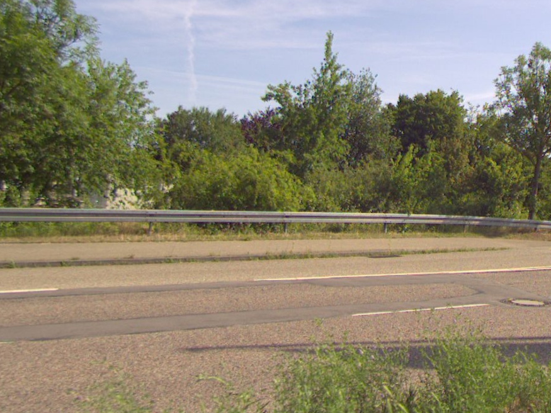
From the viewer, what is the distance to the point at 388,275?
10.6m

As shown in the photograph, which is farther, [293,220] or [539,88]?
[539,88]

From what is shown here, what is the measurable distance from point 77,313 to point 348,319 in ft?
9.74

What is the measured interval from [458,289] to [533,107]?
697 inches

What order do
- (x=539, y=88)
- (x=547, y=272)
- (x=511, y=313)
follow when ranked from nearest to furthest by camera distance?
(x=511, y=313) < (x=547, y=272) < (x=539, y=88)

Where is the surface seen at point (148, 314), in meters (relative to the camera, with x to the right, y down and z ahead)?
(-1.37, 1.15, 7.20)

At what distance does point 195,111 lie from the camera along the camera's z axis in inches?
1517

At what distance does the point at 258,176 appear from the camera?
63.0 ft

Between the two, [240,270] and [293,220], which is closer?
[240,270]

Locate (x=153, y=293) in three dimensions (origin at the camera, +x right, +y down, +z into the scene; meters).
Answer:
(-1.60, 1.13, 8.78)

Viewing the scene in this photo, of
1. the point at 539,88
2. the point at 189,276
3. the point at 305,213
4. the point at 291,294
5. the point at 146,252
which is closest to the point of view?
the point at 291,294

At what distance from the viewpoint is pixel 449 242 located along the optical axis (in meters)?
18.2

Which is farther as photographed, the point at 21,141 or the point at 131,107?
the point at 131,107

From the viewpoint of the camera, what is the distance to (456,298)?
823 centimetres

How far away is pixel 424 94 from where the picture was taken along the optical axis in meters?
69.1

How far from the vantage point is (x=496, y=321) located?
21.2ft

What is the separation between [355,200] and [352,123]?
81.3 feet

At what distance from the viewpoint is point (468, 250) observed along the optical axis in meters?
16.3

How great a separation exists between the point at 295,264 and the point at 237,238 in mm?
4530

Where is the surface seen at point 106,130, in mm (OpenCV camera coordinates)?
(-5320, -2334, 21261)

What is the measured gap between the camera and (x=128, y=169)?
2185cm

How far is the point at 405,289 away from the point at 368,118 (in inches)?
1481

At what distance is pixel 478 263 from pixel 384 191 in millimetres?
11228
